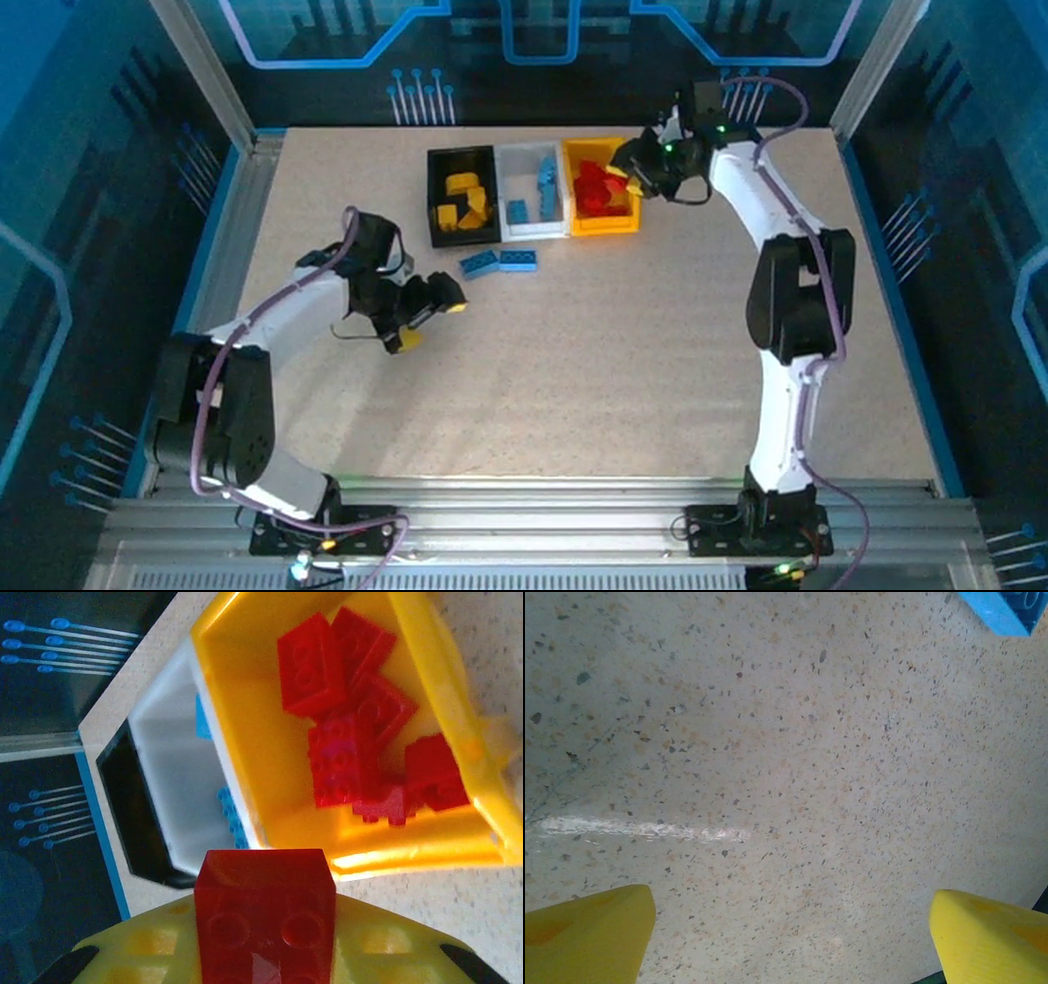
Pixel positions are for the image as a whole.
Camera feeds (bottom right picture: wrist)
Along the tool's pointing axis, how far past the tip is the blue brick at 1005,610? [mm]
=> 124
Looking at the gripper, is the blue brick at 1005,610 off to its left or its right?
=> right
